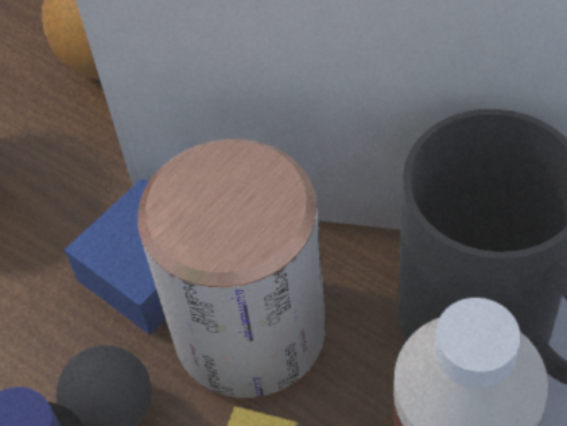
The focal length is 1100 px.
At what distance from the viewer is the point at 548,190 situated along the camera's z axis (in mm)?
486

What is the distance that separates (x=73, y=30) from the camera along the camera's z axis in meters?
0.595

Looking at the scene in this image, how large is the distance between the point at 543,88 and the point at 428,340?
12.3cm

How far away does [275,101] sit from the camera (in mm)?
500

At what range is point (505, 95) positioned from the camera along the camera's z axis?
0.468m

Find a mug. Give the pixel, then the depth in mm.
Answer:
[498,208], 521 mm

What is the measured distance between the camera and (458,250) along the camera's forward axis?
1.406 ft

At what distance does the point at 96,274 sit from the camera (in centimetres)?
53.2

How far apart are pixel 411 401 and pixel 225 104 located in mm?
171

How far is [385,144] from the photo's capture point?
51.1cm

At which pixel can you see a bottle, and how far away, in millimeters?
(468, 391), 399 millimeters

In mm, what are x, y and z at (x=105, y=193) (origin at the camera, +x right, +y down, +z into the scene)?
(-96, -11, 595)

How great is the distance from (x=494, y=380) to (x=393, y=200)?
0.551ft

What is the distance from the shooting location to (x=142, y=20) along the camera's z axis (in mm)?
472

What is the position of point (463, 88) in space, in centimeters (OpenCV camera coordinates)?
(7.8, -5.4, 46.9)

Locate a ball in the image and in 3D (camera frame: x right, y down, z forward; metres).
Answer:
(105,391), at (-0.078, 0.078, 0.483)
